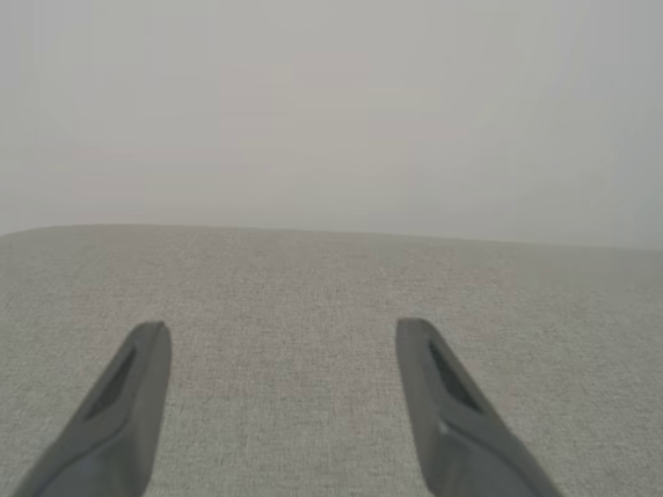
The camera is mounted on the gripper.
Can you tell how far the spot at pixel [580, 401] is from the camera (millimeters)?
Approx. 303 millimeters
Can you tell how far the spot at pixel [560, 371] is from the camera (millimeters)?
Approx. 321 millimeters
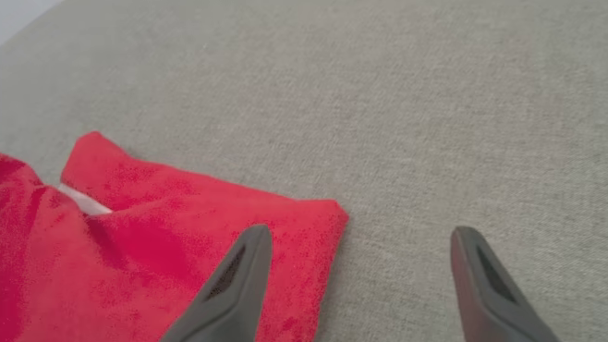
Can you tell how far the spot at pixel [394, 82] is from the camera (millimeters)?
Approx. 284 millimeters
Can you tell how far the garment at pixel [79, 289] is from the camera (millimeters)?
Approx. 224 millimeters
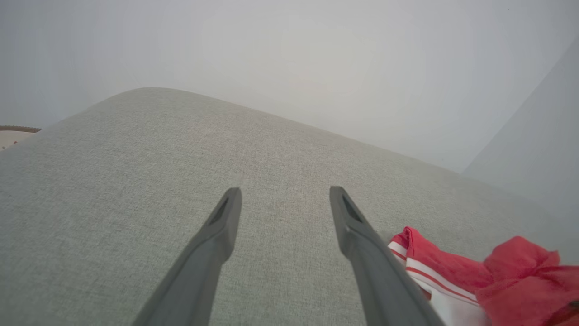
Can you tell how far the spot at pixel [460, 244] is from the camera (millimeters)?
Approx. 263 millimeters
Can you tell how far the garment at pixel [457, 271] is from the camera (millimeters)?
Approx. 218 millimeters
